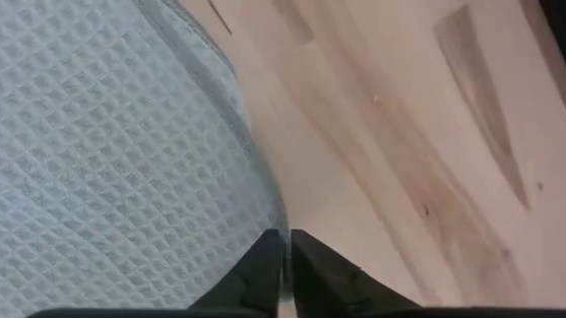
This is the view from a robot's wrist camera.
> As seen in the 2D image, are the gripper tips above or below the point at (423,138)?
below
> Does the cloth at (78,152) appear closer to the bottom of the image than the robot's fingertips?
no
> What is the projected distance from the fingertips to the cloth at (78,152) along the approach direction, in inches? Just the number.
1.3
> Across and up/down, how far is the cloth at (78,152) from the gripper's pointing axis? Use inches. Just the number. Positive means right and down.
(-3.2, -0.8)
